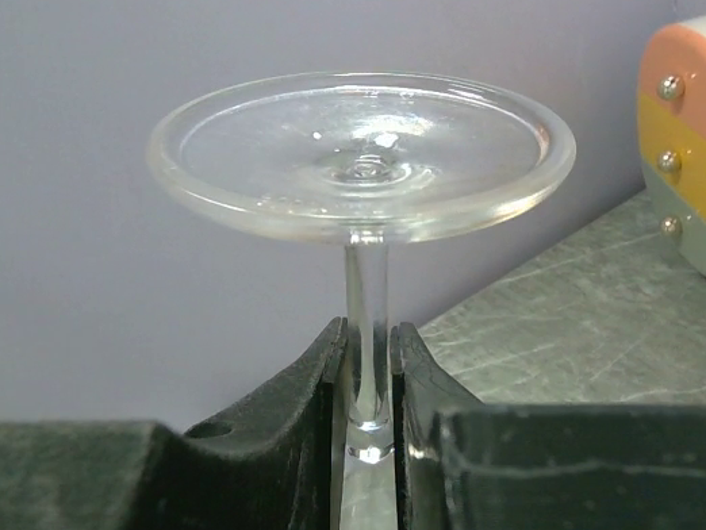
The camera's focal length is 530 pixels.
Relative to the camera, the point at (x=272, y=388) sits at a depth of 96 millimetres.
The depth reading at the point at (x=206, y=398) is 619 millimetres.
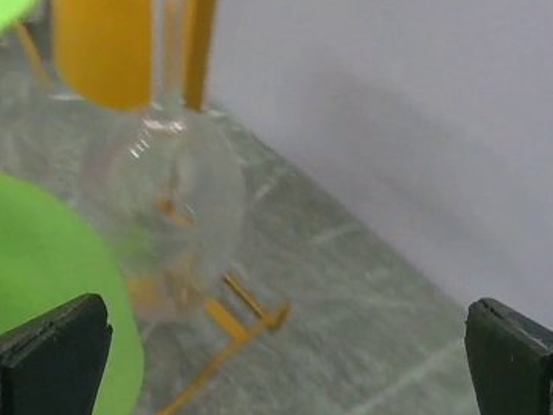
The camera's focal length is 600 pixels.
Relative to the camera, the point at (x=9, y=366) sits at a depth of 100 millimetres.
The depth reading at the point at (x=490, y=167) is 455 millimetres.
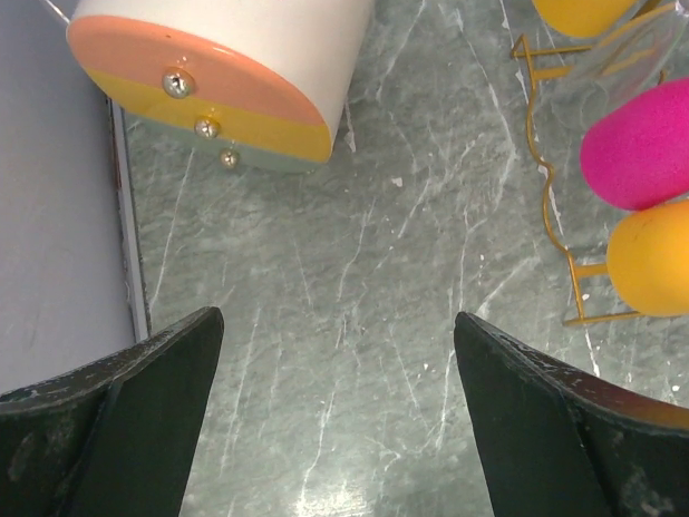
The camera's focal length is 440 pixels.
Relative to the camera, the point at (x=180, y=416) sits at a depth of 113 millimetres.
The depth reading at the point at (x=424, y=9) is 564 millimetres.
